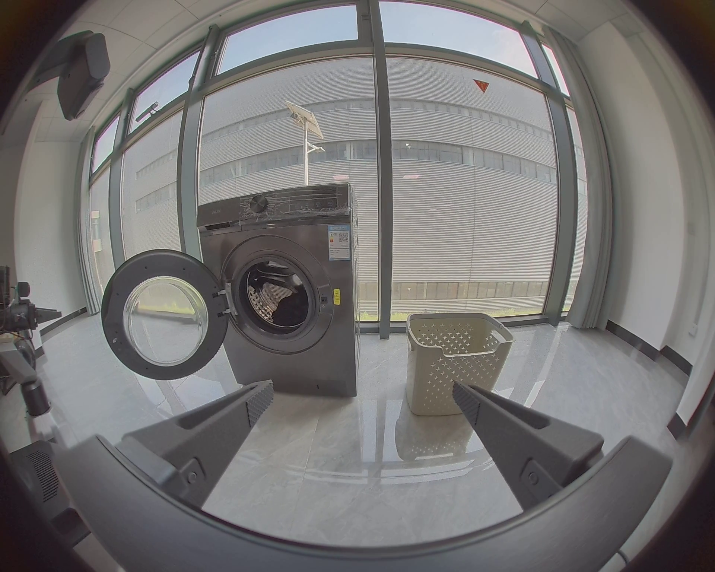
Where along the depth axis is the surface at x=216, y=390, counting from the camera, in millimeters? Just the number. 741
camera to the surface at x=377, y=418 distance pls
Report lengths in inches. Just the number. 26.0
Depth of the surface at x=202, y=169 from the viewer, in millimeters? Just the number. 1103
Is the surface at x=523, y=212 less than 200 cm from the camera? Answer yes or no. Yes
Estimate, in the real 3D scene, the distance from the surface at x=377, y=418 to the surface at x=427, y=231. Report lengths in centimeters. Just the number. 102.4
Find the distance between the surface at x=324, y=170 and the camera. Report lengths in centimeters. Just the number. 109.6
